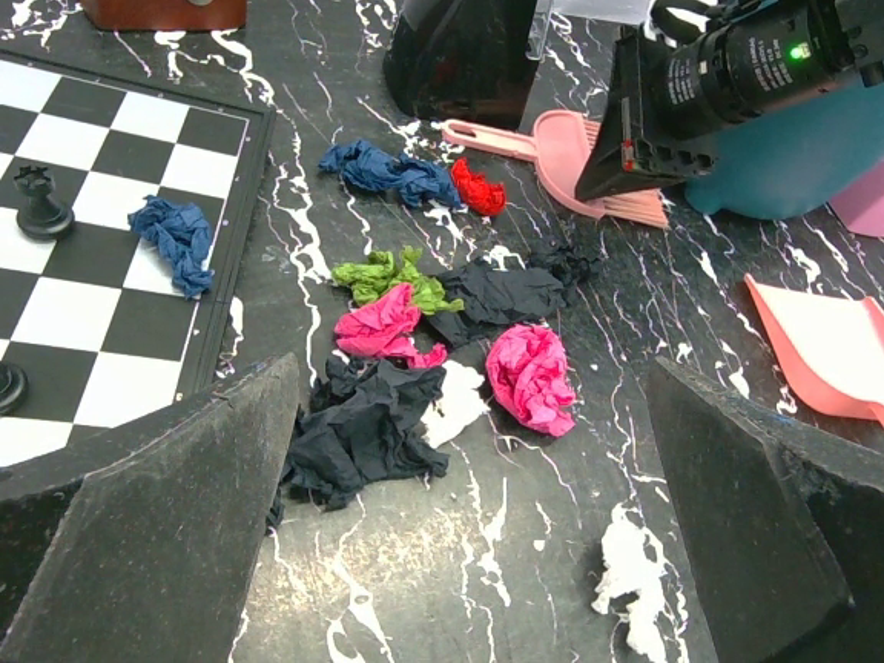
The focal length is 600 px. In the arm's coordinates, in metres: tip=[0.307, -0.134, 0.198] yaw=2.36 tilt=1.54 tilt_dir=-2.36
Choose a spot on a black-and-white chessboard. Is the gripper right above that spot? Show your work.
Black-and-white chessboard: pixel (111, 344)
Spot straight below the gripper: (342, 558)
Gap right in the image ≈ -0.125 m
Gap up in the image ≈ 0.078 m
Image right, in the arm's axes = (cos(yaw), sin(yaw)) = (cos(2.36), sin(2.36)) = (-0.710, 0.704)
Image up, in the arm's axes = (-sin(yaw), cos(yaw)) = (-0.704, -0.710)
Move = gap right * image right + gap up * image up = -0.125 * (-0.710, 0.704) + 0.078 * (-0.704, -0.710) = (0.034, -0.143) m
Target = tip + move = (0.307, -0.134) + (0.034, -0.143) = (0.341, -0.277) m
Distance to move = sqrt(0.034^2 + (-0.143)^2) = 0.147 m
Lined up (within 0.02 m)? 0.147 >= 0.02, so no
